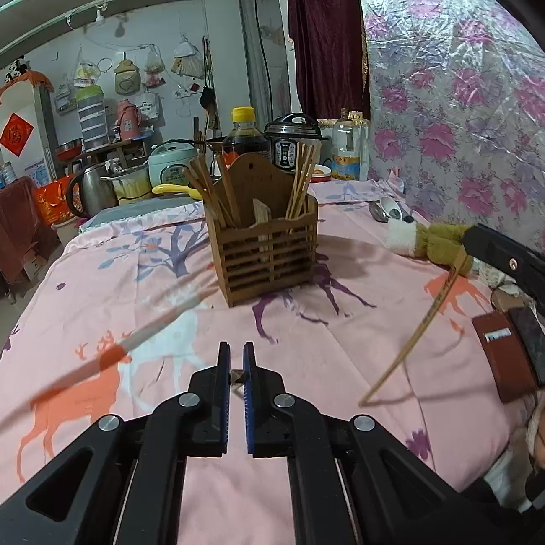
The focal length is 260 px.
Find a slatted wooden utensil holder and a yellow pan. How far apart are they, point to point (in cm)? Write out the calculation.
Slatted wooden utensil holder: pixel (264, 258), depth ≈ 35.2 cm
Yellow pan: pixel (166, 188), depth ≈ 82.7 cm
Gap across the image ≈ 41.0 cm
Depth gap = 82.7 − 35.2 = 47.5 cm
Total distance = √(gap across the image² + depth gap²) = √(41.0² + 47.5²) = 62.7 cm
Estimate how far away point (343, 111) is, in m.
0.68
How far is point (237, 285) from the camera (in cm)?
36.2
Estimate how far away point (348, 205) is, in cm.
63.1
